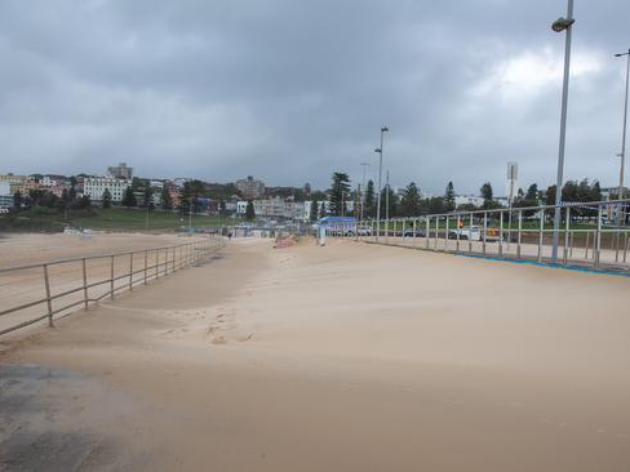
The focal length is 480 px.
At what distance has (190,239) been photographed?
244 feet

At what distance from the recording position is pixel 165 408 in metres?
4.00

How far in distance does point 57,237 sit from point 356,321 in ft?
270

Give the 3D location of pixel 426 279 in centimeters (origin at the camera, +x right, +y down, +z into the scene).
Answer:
(258, 100, 1083)

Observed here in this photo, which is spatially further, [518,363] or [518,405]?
[518,363]

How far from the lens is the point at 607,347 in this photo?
4793 millimetres

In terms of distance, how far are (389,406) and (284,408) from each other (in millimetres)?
849

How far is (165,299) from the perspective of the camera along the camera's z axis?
42.9 feet

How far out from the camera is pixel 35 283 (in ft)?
57.6

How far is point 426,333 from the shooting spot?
6293 millimetres

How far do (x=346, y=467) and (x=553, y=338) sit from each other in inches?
138

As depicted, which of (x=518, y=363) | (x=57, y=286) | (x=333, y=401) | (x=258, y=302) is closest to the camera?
(x=333, y=401)

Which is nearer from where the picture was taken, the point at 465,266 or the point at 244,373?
the point at 244,373

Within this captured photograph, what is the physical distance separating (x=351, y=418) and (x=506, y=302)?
4.48 meters

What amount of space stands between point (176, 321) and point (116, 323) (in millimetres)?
1166

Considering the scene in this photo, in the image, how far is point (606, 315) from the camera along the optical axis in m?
5.63

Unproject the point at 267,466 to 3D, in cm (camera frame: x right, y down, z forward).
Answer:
(-29, 142, 296)

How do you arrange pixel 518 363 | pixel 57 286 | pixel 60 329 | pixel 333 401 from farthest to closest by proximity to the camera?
pixel 57 286 > pixel 60 329 > pixel 518 363 > pixel 333 401

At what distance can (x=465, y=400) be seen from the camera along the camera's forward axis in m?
3.89

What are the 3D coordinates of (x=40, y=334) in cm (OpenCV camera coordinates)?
(-413, 150, 750)

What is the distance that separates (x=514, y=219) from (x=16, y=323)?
12.8 metres

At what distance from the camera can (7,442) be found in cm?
338

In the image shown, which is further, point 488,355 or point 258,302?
point 258,302
